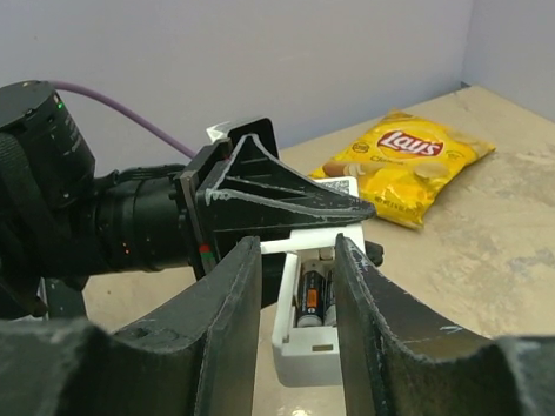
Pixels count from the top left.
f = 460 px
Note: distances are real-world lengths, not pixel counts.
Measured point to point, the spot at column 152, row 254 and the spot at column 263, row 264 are 70 mm apart.
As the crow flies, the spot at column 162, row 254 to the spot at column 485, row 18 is 710 mm.
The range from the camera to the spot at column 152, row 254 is 272 mm.
